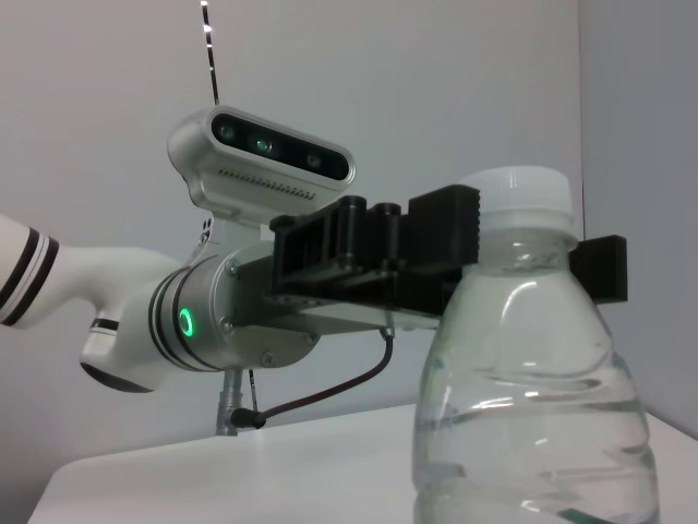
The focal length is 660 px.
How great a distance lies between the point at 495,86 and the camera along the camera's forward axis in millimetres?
733

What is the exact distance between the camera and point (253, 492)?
586 millimetres

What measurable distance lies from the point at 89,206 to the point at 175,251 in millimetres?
92

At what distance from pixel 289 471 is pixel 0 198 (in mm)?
380

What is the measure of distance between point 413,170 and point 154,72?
0.285 meters

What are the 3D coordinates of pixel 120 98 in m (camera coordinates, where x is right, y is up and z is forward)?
(-0.230, 0.161, 0.651)

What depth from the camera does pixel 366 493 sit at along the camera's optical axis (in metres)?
0.568

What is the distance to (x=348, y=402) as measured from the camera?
76.0cm

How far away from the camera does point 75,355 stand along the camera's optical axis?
26.92 inches

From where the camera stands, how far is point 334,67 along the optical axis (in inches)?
27.27

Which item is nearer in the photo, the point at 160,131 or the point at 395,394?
the point at 160,131

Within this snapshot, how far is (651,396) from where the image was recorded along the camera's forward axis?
0.685 meters

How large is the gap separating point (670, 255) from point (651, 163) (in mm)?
91

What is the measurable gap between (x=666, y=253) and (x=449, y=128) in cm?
25.6

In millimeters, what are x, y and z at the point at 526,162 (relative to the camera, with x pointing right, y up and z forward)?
(193, 115, 754)

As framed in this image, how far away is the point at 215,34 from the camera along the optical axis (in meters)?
0.662

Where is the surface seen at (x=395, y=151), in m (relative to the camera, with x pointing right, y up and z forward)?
(0.043, 0.122, 0.721)

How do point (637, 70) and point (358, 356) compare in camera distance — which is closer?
point (637, 70)

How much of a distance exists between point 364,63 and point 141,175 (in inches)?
10.15

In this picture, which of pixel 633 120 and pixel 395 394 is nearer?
pixel 633 120

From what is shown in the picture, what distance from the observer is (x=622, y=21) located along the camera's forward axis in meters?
0.659
